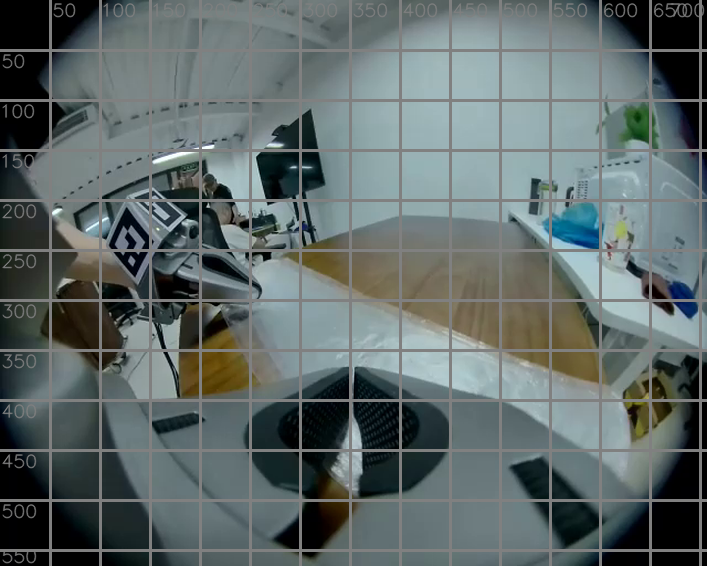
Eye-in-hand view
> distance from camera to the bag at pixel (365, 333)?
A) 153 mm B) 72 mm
A
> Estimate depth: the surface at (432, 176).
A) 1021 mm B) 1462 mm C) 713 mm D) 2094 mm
A
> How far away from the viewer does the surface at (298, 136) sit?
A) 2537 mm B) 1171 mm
B
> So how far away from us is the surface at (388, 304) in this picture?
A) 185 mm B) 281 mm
A
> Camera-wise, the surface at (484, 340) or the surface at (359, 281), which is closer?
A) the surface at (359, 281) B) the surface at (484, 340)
B
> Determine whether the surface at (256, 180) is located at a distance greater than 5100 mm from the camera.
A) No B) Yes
A
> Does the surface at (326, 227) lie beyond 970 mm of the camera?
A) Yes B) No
A
